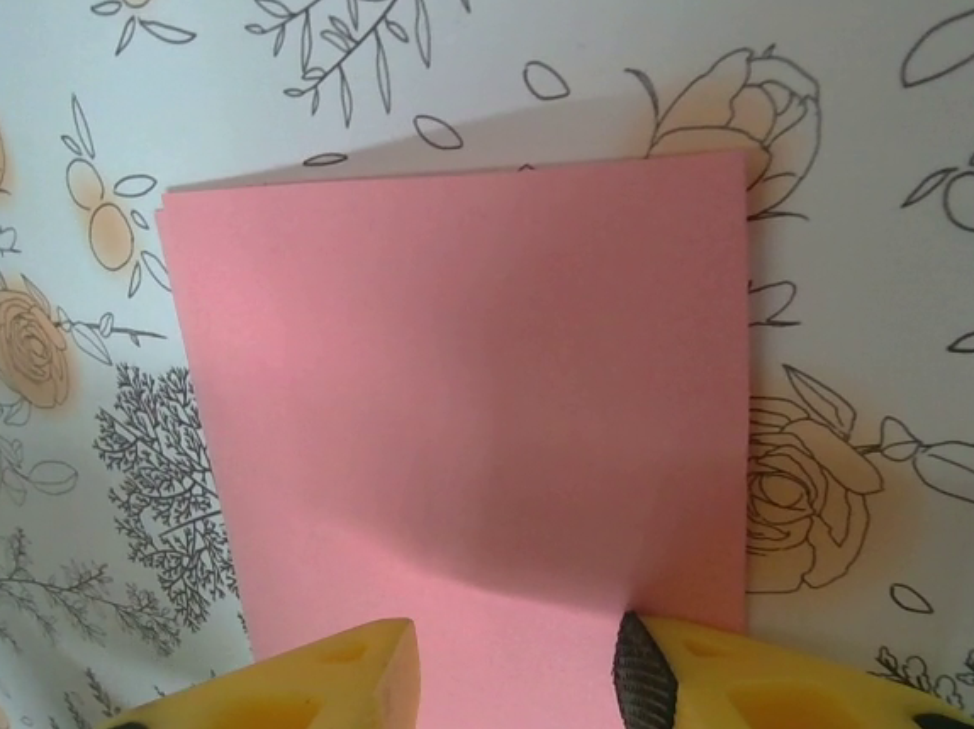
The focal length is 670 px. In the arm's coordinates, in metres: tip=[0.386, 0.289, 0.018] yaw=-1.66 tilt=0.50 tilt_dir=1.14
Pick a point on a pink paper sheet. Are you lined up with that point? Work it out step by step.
Pink paper sheet: at (470, 383)
Spot straight below the gripper: (546, 620)
Offset right in the image ≈ -0.010 m
Offset up in the image ≈ 0.035 m
Image right, in the arm's axes = (cos(yaw), sin(yaw)) = (cos(-1.66), sin(-1.66)) = (-0.089, -0.996)
Image up, in the arm's axes = (-sin(yaw), cos(yaw)) = (0.996, -0.089)
Move = offset right * image right + offset up * image up = -0.010 * (-0.089, -0.996) + 0.035 * (0.996, -0.089) = (0.036, 0.007) m
New position = tip + move = (0.386, 0.289) + (0.036, 0.007) = (0.422, 0.296) m
Length of the move = sqrt(0.036^2 + 0.007^2) = 0.037 m
Lined up (within 0.02 m)? 0.037 >= 0.02, so no
